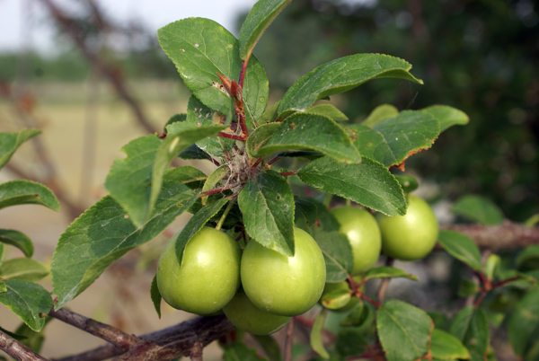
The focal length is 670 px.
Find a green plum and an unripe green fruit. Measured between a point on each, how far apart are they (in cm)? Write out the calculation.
Green plum: pixel (200, 272), depth ≈ 24.4 cm
Unripe green fruit: pixel (284, 276), depth ≈ 24.2 cm
Difference across the image ≈ 3.0 cm
Depth difference = 24.4 - 24.2 = 0.2 cm
Straight-line distance = √(difference across the image² + depth difference²) = √(3.0² + 0.2²) = 3.0 cm
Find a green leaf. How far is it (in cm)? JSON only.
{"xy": [109, 239], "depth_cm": 24.9}
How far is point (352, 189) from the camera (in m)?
0.25
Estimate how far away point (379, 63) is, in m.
0.24
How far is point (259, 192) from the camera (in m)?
0.25
